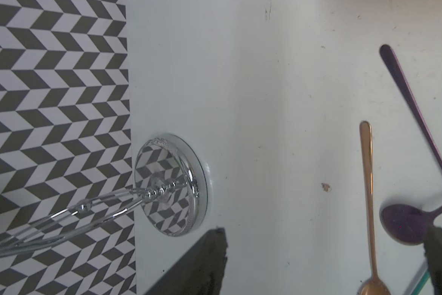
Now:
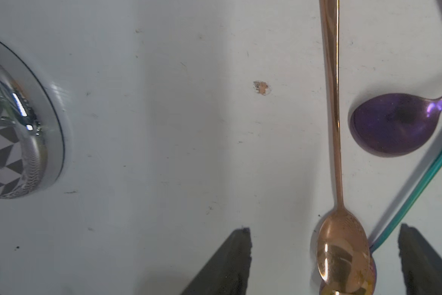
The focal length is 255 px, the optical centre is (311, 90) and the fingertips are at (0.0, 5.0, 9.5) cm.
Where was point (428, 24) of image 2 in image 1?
[425, 162]
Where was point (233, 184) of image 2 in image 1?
[304, 248]
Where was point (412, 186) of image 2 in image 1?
[424, 270]
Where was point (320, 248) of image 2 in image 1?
out of view
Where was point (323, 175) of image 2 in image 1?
[363, 251]
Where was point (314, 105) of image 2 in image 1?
[357, 202]
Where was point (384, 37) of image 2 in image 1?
[399, 167]
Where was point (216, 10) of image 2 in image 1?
[302, 140]
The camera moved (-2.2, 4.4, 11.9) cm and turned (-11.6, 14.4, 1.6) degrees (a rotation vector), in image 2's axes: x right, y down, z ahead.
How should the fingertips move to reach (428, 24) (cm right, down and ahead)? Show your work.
In image 1: (425, 162)
Lens distortion: small, but non-square pixels can throw off triangulation
Estimated depth ≈ 14.3 cm
Right of the camera ≈ 6.5 cm
Down from the camera ≈ -3.5 cm
From the fingertips = (right, down, depth) − fingertips = (6.5, -3.5, 14.3) − (0.0, 5.0, 9.5) = (6.5, -8.5, 4.8) cm
Between the fingers? no
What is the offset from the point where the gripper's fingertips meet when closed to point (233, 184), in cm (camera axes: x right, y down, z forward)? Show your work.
In image 1: (304, 248)
Lens distortion: small, but non-square pixels can throw off triangulation
Estimated depth ≈ 21.1 cm
Right of the camera ≈ -6.6 cm
Down from the camera ≈ 7.3 cm
From the fingertips = (right, down, depth) − fingertips = (-6.6, 7.3, 21.1) − (0.0, 5.0, 9.5) = (-6.6, 2.3, 11.6) cm
Between the fingers? no
